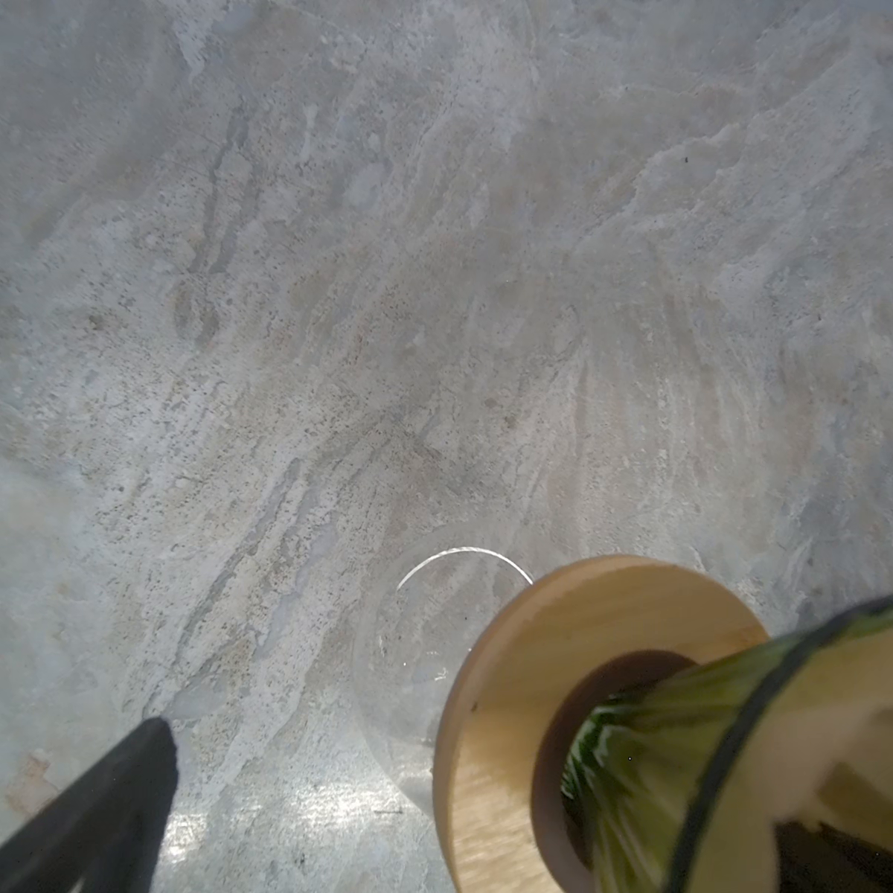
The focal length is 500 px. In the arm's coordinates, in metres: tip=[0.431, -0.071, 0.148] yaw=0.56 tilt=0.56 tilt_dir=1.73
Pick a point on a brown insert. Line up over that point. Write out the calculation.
Brown insert: pixel (639, 667)
Where the gripper would land: (341, 591)
Error right in the picture ≈ 0.060 m
Error up in the picture ≈ 0.004 m
Picture right, in the arm's axes = (cos(yaw), sin(yaw)) = (cos(0.56), sin(0.56)) = (0.847, 0.531)
Picture up, in the arm's axes = (-sin(yaw), cos(yaw)) = (-0.531, 0.847)
Move = error right × picture right + error up × picture up = 0.060 × (0.847, 0.531) + 0.004 × (-0.531, 0.847) = (0.049, 0.035) m
New position = tip + move = (0.431, -0.071) + (0.049, 0.035) = (0.480, -0.036) m
Length of the move = √(0.049² + 0.035²) = 0.060 m
Lined up to begin with (within 0.02 m)? 0.060 ≥ 0.02, so no
